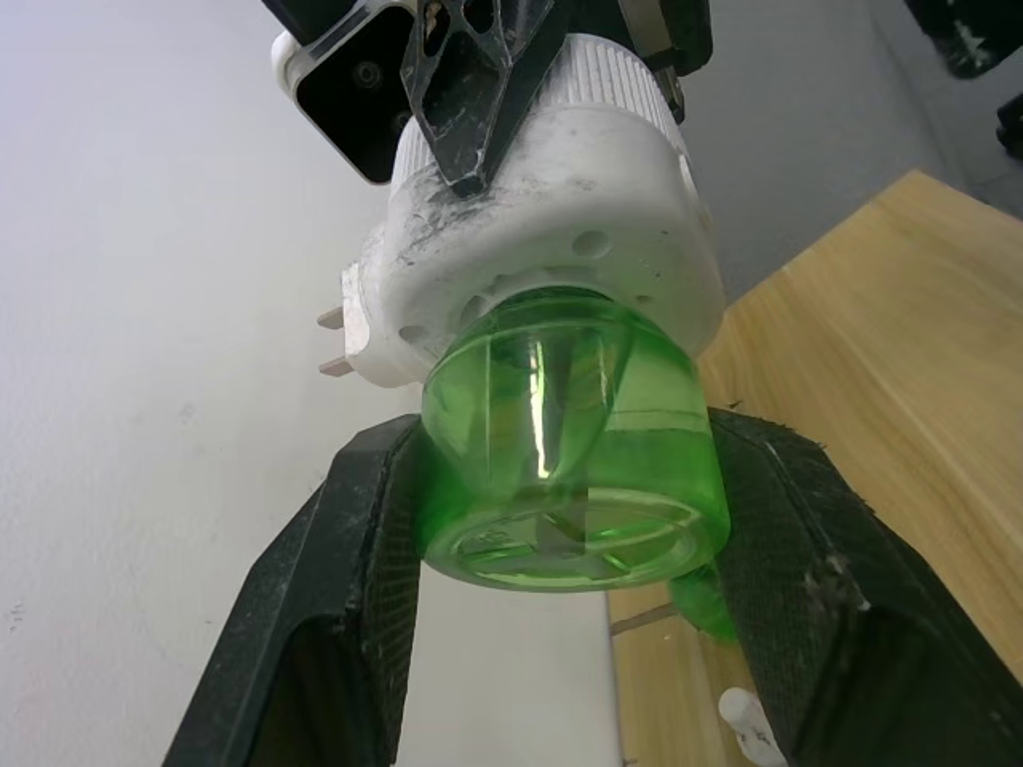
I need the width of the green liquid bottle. 1.5 inches, roughly.
